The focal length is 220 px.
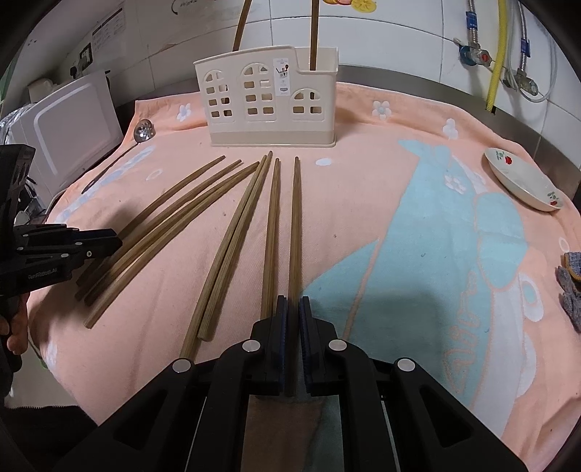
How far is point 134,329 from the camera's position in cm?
11.9

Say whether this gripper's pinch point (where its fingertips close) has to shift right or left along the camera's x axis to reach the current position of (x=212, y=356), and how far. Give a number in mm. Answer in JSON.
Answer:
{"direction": "left", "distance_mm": 44}

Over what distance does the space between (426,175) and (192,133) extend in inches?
16.54

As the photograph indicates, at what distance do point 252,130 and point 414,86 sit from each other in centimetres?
30.8

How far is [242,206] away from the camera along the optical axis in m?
0.194

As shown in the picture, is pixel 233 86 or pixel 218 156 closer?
pixel 233 86

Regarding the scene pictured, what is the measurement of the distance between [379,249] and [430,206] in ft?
0.298

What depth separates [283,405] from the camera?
92mm

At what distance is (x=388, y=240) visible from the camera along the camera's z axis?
162mm

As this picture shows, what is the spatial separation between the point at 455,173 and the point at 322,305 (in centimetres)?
27.7

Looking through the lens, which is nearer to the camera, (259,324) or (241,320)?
(259,324)

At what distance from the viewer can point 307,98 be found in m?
0.233

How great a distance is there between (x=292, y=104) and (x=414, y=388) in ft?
0.973

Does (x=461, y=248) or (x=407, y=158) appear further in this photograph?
(x=407, y=158)

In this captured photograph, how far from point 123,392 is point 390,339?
0.168 meters

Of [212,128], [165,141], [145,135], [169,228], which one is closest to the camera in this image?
[169,228]

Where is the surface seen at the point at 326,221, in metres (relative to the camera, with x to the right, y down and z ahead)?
(0.030, -0.021, 0.179)

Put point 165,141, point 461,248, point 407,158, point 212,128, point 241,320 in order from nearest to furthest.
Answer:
point 241,320 < point 461,248 < point 407,158 < point 212,128 < point 165,141

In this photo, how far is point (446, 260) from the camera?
0.472 feet

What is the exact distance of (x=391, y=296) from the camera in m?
0.129

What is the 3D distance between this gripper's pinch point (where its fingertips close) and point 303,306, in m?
0.018

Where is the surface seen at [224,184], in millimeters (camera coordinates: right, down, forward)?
(-68, -65, 219)

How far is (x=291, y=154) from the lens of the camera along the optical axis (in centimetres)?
26.8

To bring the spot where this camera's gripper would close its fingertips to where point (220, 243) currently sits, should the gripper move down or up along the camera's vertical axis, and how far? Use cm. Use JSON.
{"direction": "up", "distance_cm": 3.9}

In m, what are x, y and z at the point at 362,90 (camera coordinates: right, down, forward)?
(0.130, -0.281, 0.314)

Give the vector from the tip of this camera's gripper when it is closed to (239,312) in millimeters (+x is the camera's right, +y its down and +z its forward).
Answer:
(-31, 3, -1)

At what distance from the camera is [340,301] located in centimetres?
13.1
